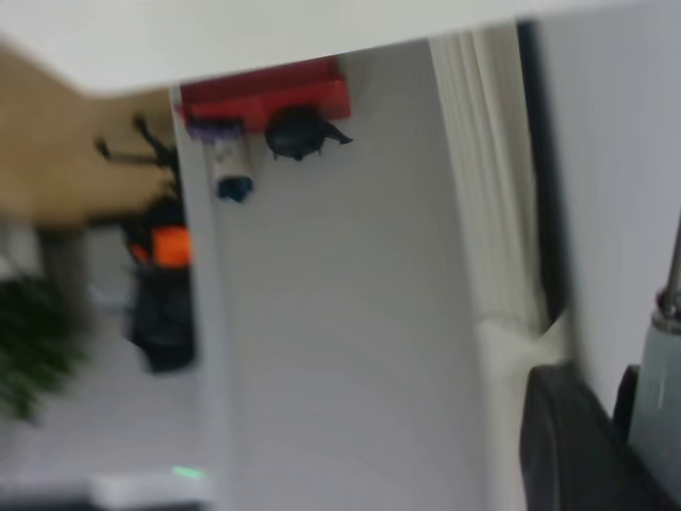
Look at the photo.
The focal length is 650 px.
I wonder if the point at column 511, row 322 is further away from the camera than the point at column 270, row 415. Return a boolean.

false

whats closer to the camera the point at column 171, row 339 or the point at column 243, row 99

the point at column 243, row 99

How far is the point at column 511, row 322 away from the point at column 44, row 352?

2.99 metres

